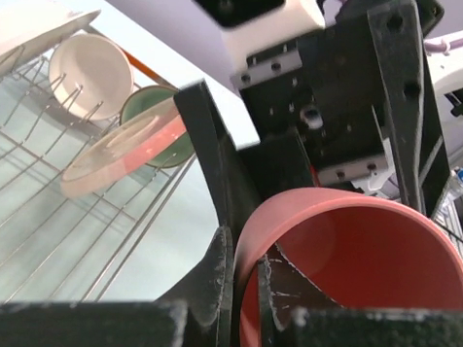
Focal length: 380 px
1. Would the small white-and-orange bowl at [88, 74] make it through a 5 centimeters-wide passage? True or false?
false
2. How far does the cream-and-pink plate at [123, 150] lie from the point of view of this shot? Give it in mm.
396 millimeters
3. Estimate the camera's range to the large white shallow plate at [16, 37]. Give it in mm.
386 millimeters
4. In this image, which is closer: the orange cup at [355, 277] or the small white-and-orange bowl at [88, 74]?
the orange cup
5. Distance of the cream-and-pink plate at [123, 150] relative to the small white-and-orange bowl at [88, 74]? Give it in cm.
20.9 centimeters
